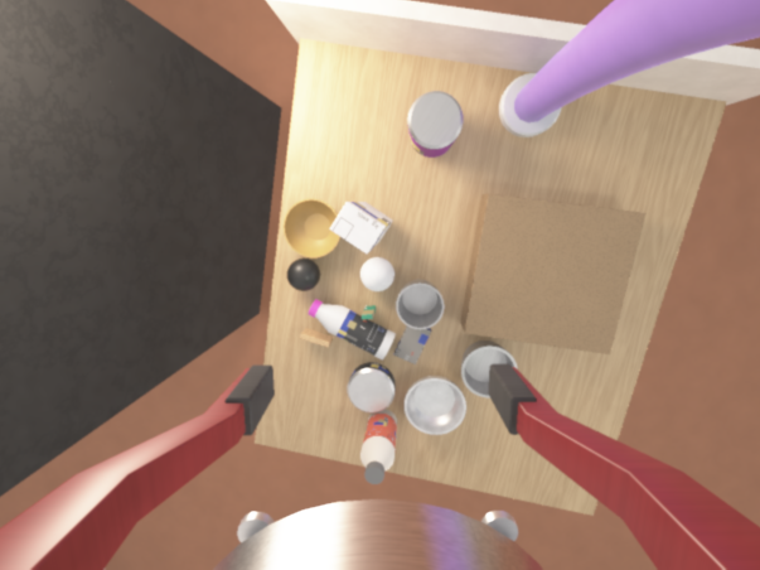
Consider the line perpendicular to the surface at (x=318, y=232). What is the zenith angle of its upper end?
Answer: 1°.
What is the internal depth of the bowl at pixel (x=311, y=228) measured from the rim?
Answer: 35 mm.
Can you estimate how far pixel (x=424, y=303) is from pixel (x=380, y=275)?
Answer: 107 mm.
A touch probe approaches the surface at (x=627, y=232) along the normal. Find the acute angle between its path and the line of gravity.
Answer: 0°.
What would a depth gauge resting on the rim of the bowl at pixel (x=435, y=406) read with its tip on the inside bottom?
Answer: 27 mm.
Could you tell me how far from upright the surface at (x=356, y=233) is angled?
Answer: 90°.
